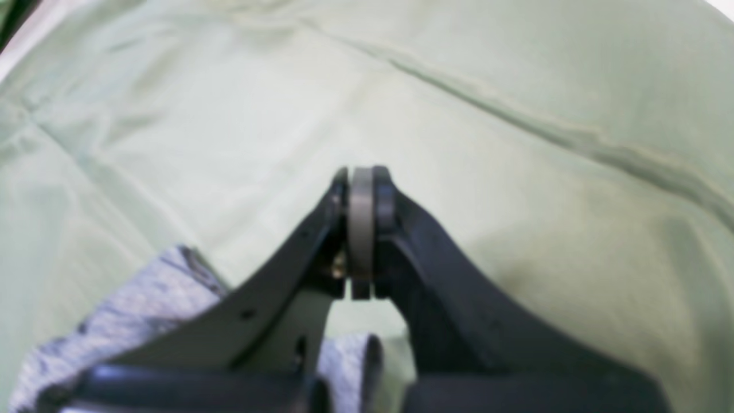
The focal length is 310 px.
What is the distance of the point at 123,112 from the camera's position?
34.0 centimetres

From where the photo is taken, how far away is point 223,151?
0.290 m

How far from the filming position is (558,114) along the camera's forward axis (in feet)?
0.775

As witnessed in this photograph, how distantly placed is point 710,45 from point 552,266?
0.227 m

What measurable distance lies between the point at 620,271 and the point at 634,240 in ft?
0.075

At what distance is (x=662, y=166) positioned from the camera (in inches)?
8.10

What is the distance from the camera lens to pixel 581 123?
230mm

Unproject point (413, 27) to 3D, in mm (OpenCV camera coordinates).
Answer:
(44, -173, 303)

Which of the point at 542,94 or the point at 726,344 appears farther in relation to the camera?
the point at 542,94

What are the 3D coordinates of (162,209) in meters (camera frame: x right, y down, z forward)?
(-0.179, 0.002, 0.273)

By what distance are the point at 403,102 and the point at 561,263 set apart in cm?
17.0

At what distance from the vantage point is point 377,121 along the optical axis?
26.8cm

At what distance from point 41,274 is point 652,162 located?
0.471m

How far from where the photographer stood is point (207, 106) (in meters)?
0.318

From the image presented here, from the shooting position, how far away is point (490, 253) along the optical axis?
0.203 metres

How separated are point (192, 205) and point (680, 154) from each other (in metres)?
0.368

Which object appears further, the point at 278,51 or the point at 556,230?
the point at 278,51

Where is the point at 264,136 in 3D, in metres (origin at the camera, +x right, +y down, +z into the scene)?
(-0.094, -0.064, 0.288)

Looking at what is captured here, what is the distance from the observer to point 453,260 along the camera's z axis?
73 mm

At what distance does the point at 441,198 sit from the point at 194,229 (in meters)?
0.201
